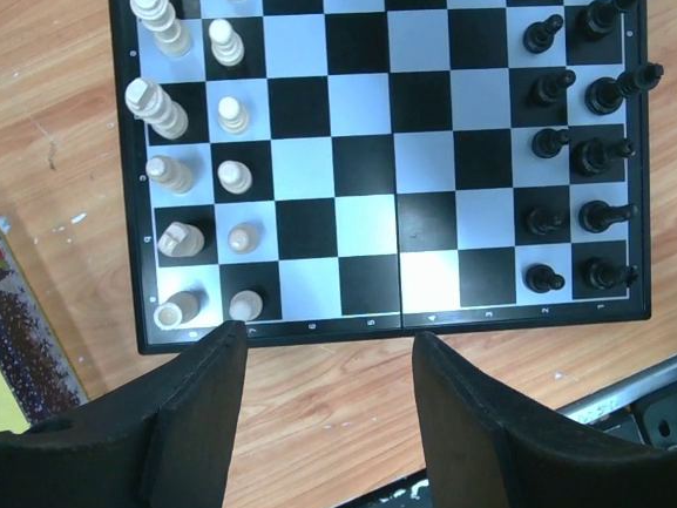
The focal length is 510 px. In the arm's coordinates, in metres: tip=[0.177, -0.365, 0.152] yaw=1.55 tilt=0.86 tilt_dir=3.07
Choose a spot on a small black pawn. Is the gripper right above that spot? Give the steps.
Small black pawn: pixel (543, 280)
Going straight down, the gripper lands at: (315, 308)
Gap right in the image ≈ 0.121 m
Gap up in the image ≈ 0.018 m
Image right, in the arm's axes = (cos(yaw), sin(yaw)) = (cos(1.55), sin(1.55)) = (0.021, 1.000)
Image up, in the arm's axes = (-sin(yaw), cos(yaw)) = (-1.000, 0.021)
Move = gap right × image right + gap up × image up = 0.121 × (0.021, 1.000) + 0.018 × (-1.000, 0.021) = (-0.015, 0.121) m
New position = tip + move = (0.177, -0.365) + (-0.015, 0.121) = (0.162, -0.244) m
Distance to move = √((-0.015)² + 0.121²) = 0.122 m
Lined up (within 0.02 m)? 0.122 ≥ 0.02, so no
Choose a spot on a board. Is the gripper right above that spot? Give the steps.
Board: pixel (381, 81)
Going straight down, the gripper lands at: (315, 308)
Gap right in the image ≈ 0.031 m
Gap up in the image ≈ 0.121 m
Image right, in the arm's axes = (cos(yaw), sin(yaw)) = (cos(1.55), sin(1.55)) = (0.021, 1.000)
Image up, in the arm's axes = (-sin(yaw), cos(yaw)) = (-1.000, 0.021)
Move = gap right × image right + gap up × image up = 0.031 × (0.021, 1.000) + 0.121 × (-1.000, 0.021) = (-0.120, 0.034) m
New position = tip + move = (0.177, -0.365) + (-0.120, 0.034) = (0.057, -0.331) m
Distance to move = √((-0.120)² + 0.034²) = 0.125 m
Lined up (within 0.02 m)? 0.125 ≥ 0.02, so no
